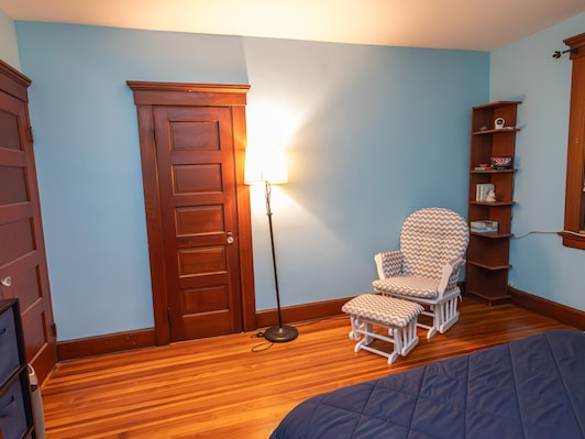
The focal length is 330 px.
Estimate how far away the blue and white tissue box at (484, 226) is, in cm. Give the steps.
Edges: (470, 226), (498, 226)
Actual span: about 30.3 cm
Apparent span = 498 - 470 = 28 px
Depth = focal length * actual span / apparent span = 330 * 30.3 / 28 = 357.1 cm
